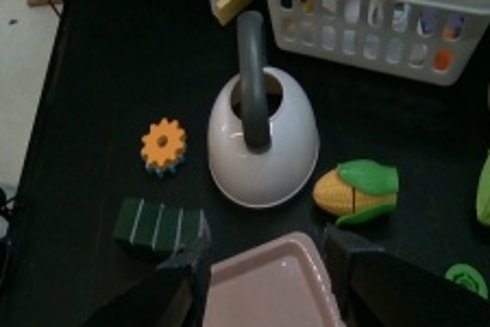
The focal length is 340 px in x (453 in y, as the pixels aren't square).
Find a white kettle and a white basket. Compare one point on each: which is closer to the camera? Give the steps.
White kettle: at (262, 134), depth ≈ 31.0 cm
White basket: at (423, 25), depth ≈ 36.9 cm
Comparison: 31.0 < 36.9
Answer: white kettle
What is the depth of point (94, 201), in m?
0.41
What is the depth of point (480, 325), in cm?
7.5
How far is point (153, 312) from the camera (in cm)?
8.8
